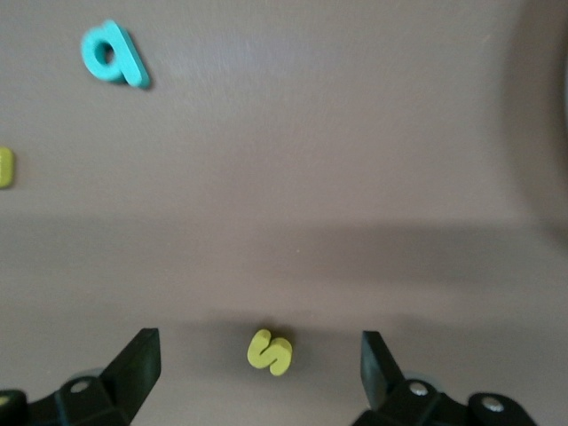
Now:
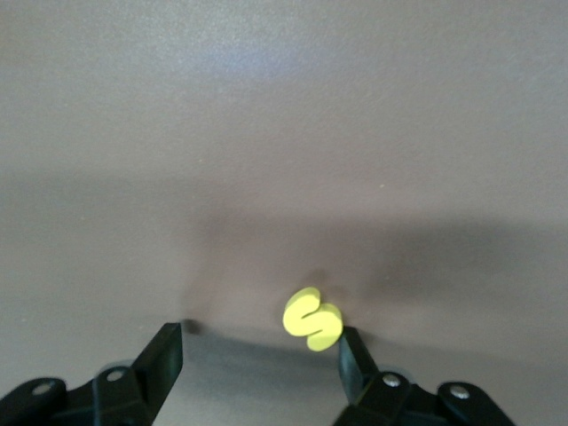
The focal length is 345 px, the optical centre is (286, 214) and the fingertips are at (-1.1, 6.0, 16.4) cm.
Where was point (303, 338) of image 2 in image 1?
[265, 368]
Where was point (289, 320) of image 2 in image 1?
[251, 357]
